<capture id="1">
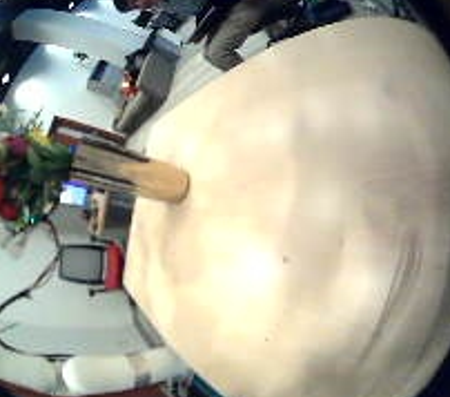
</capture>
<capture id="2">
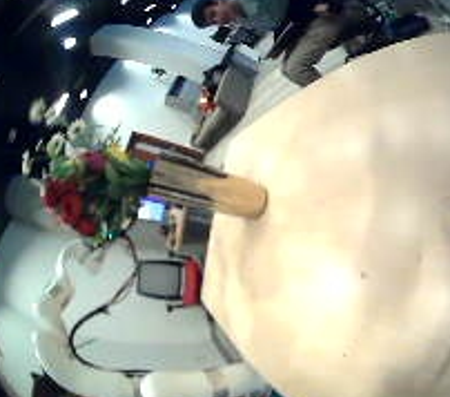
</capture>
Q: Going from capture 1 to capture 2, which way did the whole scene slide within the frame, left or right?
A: right
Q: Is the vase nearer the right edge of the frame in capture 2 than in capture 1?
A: yes
